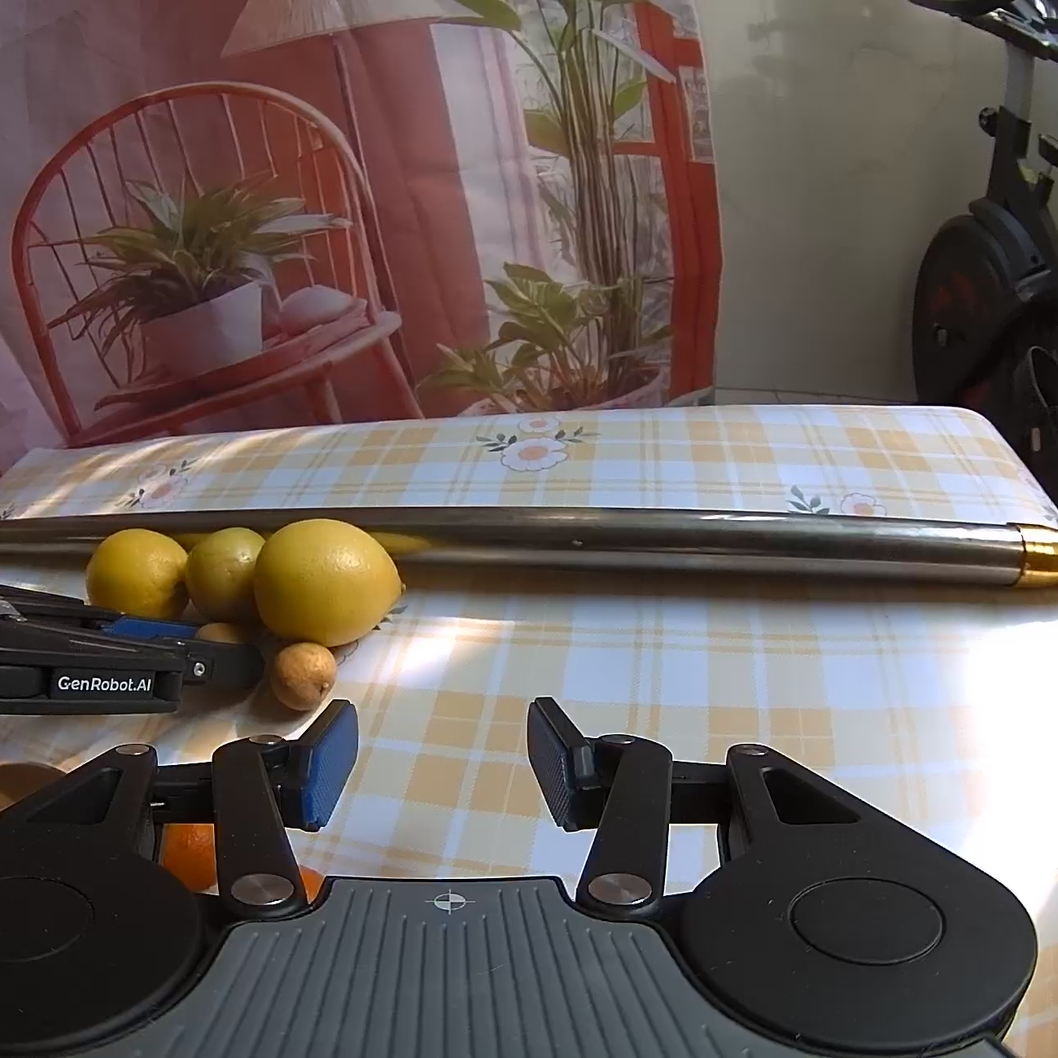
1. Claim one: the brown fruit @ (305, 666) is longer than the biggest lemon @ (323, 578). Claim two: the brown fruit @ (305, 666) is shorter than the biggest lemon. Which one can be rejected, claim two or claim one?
claim one
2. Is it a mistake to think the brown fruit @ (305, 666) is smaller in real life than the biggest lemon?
no
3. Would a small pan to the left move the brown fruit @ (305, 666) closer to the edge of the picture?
no
